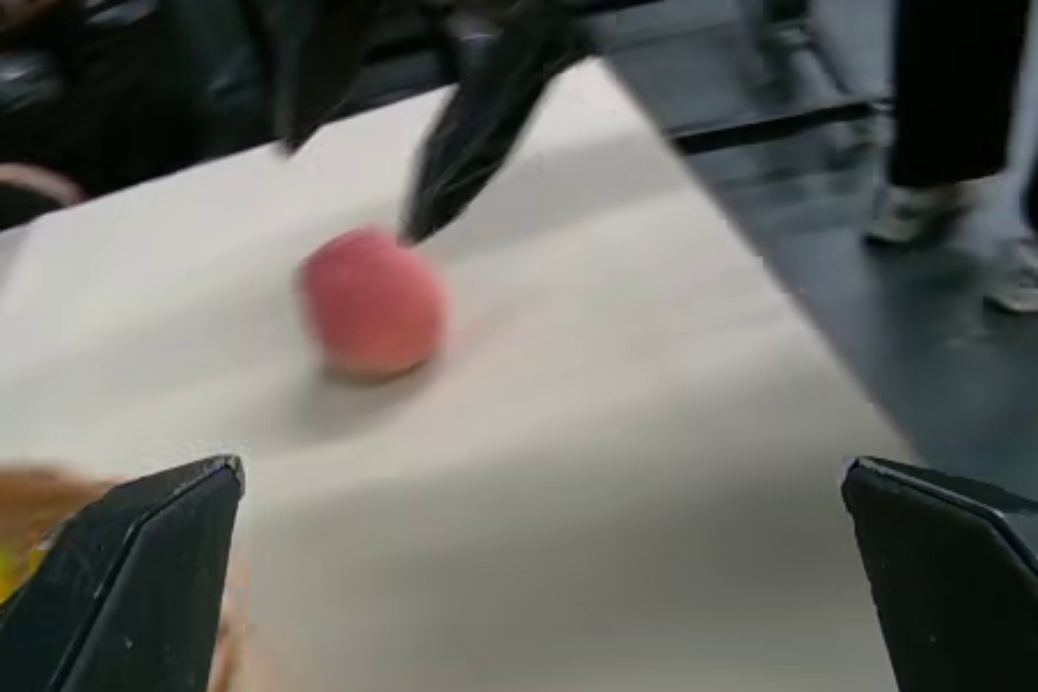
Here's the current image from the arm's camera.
> Give the pixel coordinates of the peach.
column 372, row 301
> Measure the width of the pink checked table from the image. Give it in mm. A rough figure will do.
The camera can't see the pink checked table from here.
